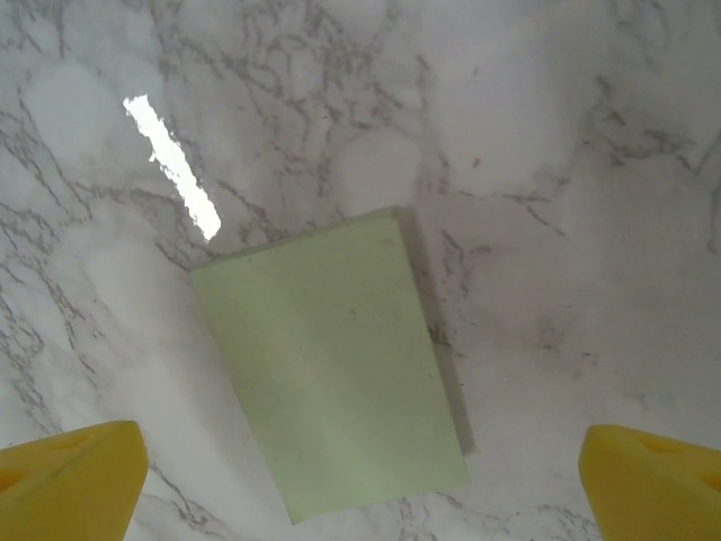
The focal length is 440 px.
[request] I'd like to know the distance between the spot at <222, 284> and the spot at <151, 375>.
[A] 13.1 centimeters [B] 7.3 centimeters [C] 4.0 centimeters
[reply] [C]
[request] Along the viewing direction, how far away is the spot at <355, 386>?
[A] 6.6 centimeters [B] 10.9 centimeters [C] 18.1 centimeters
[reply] [B]
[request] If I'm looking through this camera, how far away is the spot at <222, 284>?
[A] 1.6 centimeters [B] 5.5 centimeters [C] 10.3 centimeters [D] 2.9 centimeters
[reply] [C]
